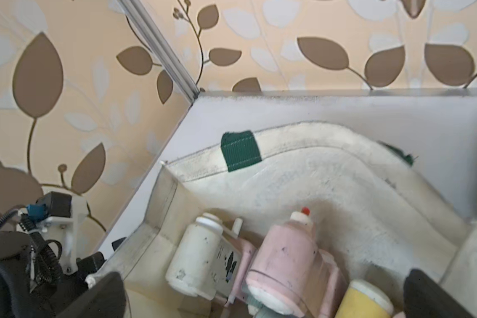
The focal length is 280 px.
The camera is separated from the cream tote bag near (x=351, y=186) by three hundred two millimetres.
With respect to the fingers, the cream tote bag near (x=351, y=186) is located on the right.
